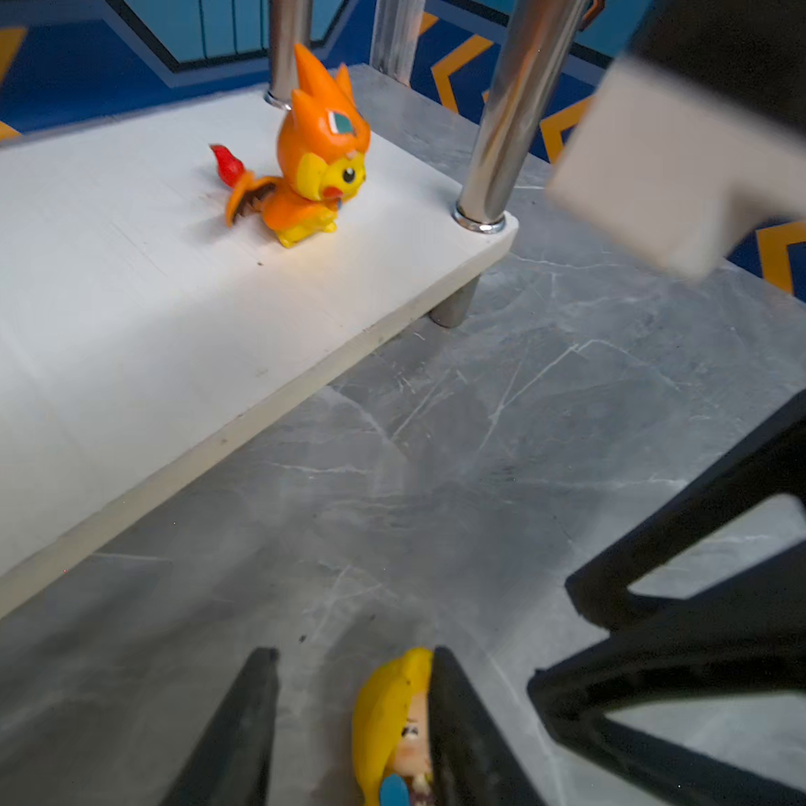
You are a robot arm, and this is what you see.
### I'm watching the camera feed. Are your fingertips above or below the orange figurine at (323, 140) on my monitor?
below

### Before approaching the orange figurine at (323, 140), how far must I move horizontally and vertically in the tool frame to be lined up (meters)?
0.008 m left / 0.093 m up

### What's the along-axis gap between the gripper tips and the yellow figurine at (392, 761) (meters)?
0.013 m

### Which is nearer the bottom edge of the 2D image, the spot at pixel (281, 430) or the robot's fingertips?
the robot's fingertips

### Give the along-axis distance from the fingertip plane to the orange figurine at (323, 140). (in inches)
5.4 in

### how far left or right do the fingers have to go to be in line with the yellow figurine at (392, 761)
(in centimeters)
1.3 cm right

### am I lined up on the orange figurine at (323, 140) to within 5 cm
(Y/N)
N

